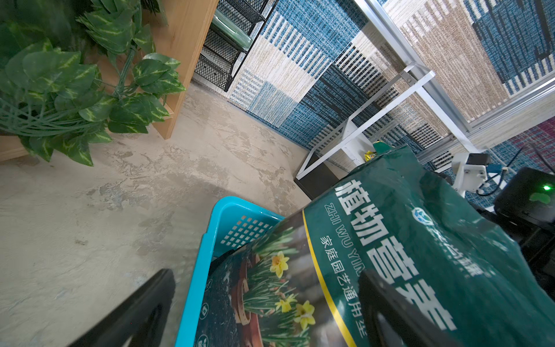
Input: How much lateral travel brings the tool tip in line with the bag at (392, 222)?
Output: right 5 in
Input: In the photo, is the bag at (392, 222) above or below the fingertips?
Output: above
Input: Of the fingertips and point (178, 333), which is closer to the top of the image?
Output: the fingertips
